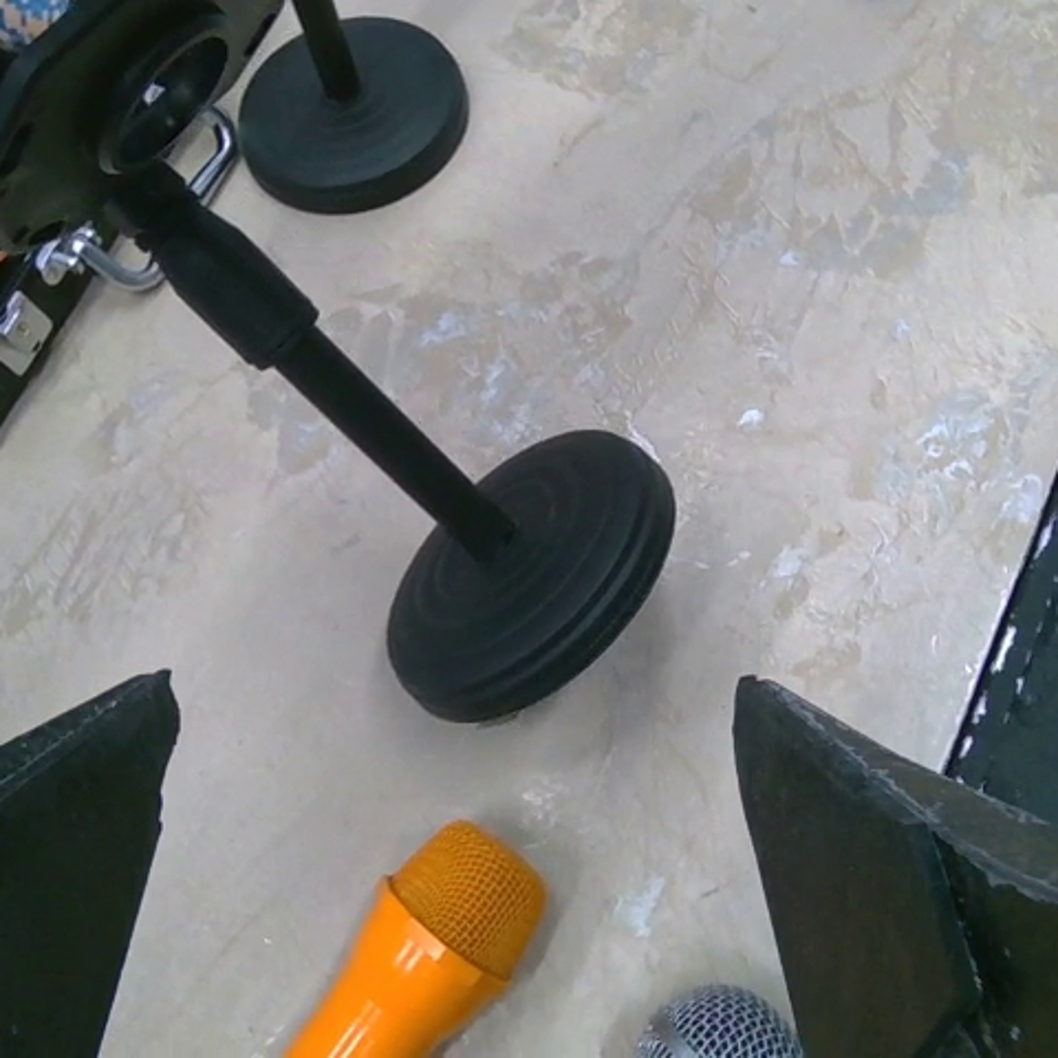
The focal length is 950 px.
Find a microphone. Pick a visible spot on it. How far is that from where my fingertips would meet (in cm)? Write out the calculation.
Where the fingertips would meet: pixel (452, 692), depth ≈ 14.8 cm
Microphone: pixel (452, 920), depth ≈ 27.1 cm
Forward = object depth - fingertip depth = 27.1 - 14.8 = 12.3 cm
Right of the fingertips ≈ -0.7 cm
Down from the fingertips ≈ 8.5 cm
Total distance = sqrt(forward^2 + right^2 + down^2) = sqrt(12.3^2 + (-0.7)^2 + 8.5^2) = 15.0 cm
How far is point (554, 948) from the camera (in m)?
0.307
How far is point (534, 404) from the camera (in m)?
0.383
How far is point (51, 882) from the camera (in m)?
0.104
